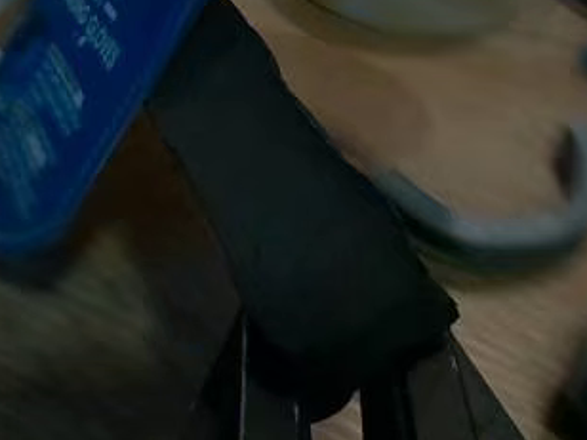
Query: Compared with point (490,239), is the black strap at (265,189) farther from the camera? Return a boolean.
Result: False
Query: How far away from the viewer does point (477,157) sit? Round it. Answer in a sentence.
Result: Point (477,157) sits 20 centimeters from the camera.
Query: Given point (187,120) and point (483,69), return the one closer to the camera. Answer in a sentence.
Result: Comparing how far point (187,120) and point (483,69) are from the camera, the nearer is point (187,120).
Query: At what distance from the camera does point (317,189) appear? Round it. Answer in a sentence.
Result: Relative to the camera, point (317,189) sits at a depth of 9 centimeters.
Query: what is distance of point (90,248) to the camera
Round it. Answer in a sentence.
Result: The camera's distance to point (90,248) comes out to 16 centimeters.
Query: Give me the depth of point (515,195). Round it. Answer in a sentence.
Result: Along the camera's viewing axis, point (515,195) is 18 centimeters out.
